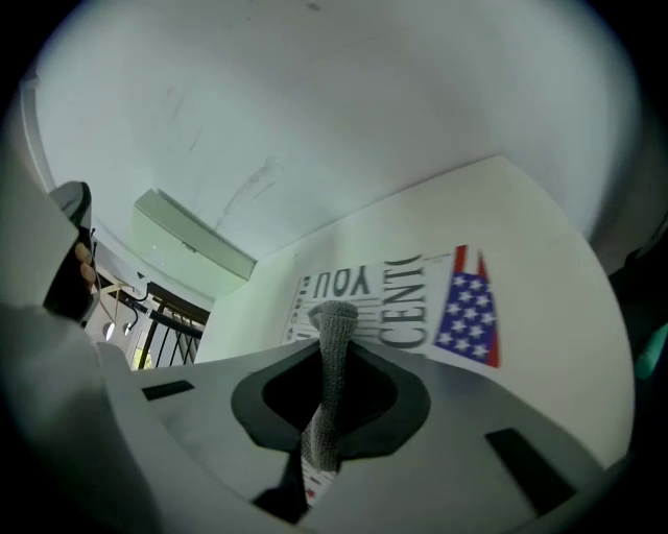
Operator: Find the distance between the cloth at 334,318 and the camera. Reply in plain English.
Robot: The cloth at 334,318 has a depth from the camera of 9.2 centimeters.
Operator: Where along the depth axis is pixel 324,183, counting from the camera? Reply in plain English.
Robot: Pixel 324,183 has a depth from the camera of 21.8 centimeters.
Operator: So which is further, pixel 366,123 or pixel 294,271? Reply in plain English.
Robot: Out of pixel 366,123 and pixel 294,271, the one further from the camera is pixel 294,271.
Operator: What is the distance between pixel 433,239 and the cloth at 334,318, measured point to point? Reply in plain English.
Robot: The actual distance between pixel 433,239 and the cloth at 334,318 is close to 12.7 centimeters.
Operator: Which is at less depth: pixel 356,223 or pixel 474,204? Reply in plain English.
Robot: Looking at pixel 356,223 and pixel 474,204, what sits nearer the lens is pixel 474,204.
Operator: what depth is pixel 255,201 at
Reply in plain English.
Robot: From the viewpoint of this photo, pixel 255,201 is 25.2 centimeters away.
